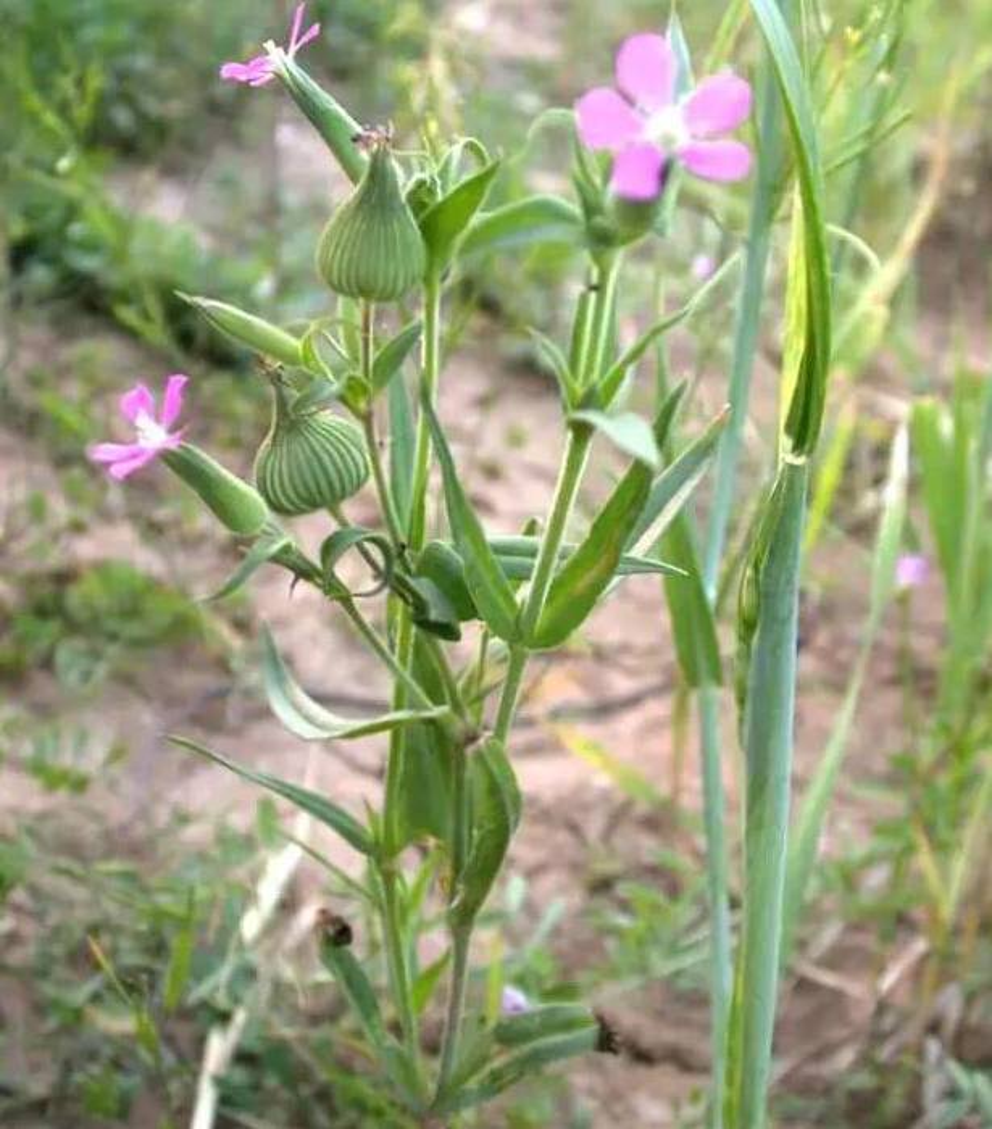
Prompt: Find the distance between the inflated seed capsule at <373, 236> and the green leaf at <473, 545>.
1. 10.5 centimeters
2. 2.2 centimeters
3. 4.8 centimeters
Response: 3

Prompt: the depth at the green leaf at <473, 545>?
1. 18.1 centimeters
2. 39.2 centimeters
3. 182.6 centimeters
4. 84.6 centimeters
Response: 2

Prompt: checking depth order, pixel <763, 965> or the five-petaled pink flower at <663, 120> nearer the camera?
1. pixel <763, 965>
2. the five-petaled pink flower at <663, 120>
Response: 2

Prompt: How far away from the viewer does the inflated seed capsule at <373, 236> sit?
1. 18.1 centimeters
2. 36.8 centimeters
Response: 2

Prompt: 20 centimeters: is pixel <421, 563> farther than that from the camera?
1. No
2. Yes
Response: 2

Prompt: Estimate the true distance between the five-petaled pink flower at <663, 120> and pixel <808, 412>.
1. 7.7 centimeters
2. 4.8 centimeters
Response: 1

